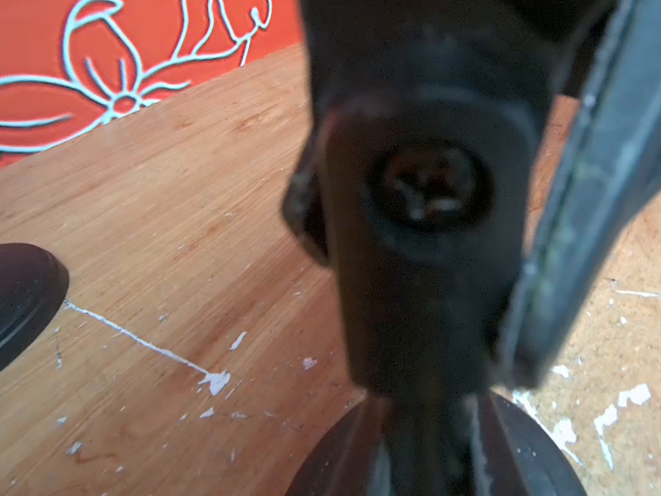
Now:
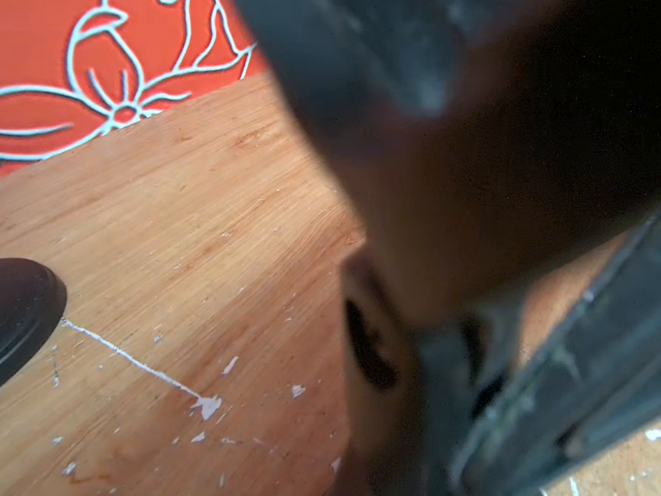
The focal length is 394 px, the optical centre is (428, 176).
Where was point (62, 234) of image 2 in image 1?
[63, 220]
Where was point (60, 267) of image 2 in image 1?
[62, 252]
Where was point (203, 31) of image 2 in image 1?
[200, 18]
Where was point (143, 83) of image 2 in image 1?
[142, 72]
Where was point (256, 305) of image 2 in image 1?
[262, 281]
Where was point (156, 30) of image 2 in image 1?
[152, 17]
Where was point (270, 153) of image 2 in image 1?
[273, 134]
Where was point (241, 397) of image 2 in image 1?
[250, 371]
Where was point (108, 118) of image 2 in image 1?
[108, 108]
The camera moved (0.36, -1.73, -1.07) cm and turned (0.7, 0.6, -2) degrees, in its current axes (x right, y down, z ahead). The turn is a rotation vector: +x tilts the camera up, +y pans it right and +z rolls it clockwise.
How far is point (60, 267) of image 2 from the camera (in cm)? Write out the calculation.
Same point in image 1: (62, 252)
Lens distortion: small
Corrected for the turn = (62, 252) rotated by (-0.7, -0.6, 2) degrees = (51, 245)
Shift in y = 245 - 267 = -22 px
Pixels from centre = 245 - 176 = 69 px
Depth = (focal length × move down - pixels from centre × move ahead) / shift = (394 × (-1.73) - 69 × (-1.07)) / (-22) = (-681.62 - (-73.83)) / (-22) = -607.79 / (-22) = 27.6 cm
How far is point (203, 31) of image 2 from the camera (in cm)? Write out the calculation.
Same point in image 1: (200, 18)
Lens distortion: small, but non-square pixels can throw off triangulation
Depth ≈ 53.7 cm
